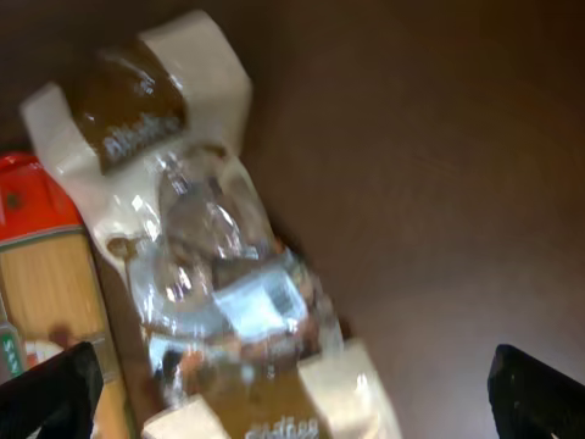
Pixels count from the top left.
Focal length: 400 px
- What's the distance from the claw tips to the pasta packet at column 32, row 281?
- About 25 centimeters
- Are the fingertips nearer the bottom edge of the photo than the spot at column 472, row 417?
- No
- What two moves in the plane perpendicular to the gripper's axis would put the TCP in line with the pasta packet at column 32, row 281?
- Left: 18 centimeters; down: 8 centimeters
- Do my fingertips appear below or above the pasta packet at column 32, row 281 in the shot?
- Below
